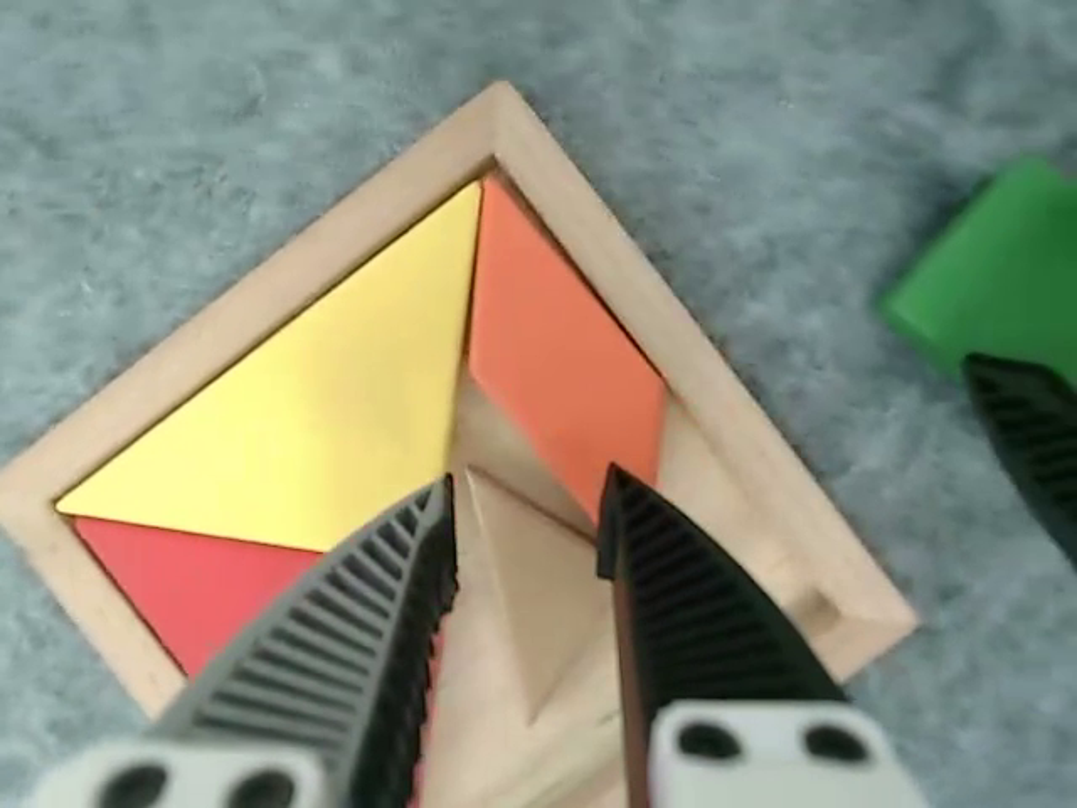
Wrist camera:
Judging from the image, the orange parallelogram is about 47 mm long.
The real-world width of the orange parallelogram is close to 24 mm.
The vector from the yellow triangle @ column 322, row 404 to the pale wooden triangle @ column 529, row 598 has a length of 48 mm.
